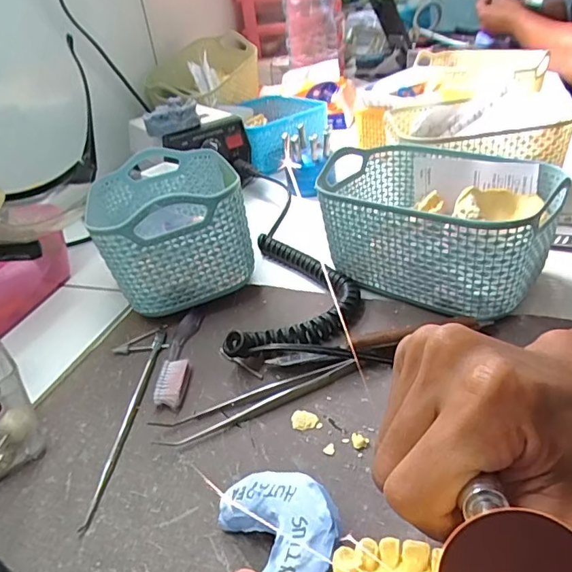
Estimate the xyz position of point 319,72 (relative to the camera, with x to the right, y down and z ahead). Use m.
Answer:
(0.052, -0.333, 0.781)

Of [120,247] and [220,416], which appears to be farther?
[120,247]

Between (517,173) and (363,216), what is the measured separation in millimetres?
126

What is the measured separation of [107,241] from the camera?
0.350 m

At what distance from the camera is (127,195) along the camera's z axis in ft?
1.579

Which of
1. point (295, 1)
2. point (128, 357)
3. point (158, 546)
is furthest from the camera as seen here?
point (295, 1)

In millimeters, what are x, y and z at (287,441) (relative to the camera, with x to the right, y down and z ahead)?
(1, 88, 289)

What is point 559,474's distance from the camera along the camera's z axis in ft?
0.524

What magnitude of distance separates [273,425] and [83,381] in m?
0.145

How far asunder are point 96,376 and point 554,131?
1.395ft

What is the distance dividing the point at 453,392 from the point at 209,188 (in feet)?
1.227

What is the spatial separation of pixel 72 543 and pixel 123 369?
0.125 m

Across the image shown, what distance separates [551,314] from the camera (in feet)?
1.139

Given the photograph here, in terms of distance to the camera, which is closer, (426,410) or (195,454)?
(426,410)

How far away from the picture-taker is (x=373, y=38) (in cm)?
118.5

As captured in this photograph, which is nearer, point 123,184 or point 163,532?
point 163,532

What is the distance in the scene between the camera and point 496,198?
38.1 centimetres

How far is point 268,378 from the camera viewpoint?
0.333 m

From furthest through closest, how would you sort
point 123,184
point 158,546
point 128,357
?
point 123,184, point 128,357, point 158,546

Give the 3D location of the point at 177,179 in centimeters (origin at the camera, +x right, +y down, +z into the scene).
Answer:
(-10.5, -10.3, 49.2)

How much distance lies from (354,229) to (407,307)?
70 mm

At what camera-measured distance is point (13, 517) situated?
10.68 inches

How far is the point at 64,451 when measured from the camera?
0.303 metres
